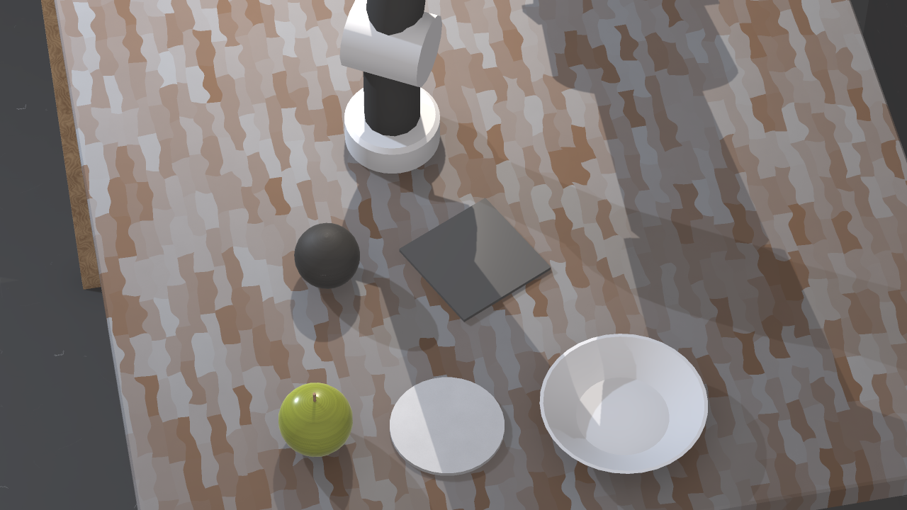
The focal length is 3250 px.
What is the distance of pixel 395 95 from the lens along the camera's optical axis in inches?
111.12

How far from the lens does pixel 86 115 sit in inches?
115.15

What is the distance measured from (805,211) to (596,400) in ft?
0.913

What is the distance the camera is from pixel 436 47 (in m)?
2.816

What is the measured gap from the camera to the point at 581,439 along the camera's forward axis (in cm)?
271.4

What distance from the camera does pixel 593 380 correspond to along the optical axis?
2.750m

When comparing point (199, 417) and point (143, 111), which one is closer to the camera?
point (199, 417)

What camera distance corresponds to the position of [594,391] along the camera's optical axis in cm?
274.6

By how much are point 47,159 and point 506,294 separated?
1123 millimetres

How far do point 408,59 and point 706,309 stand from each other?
1.102ft

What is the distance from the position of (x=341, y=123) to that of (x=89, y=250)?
77.6 cm

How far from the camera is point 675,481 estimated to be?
2.698 m

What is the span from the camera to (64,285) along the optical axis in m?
3.685

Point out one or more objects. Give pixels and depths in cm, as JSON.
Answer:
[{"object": "plate", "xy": [623, 403], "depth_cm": 273.9}, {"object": "coaster", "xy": [447, 426], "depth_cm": 272.4}]

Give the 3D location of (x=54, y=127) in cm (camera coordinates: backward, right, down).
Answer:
(-382.1, -46.8, -15.0)

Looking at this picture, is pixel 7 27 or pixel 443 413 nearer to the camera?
pixel 443 413

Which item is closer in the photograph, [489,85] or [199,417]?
[199,417]

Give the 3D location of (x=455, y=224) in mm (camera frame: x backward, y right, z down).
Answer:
(-2850, 2, -26)
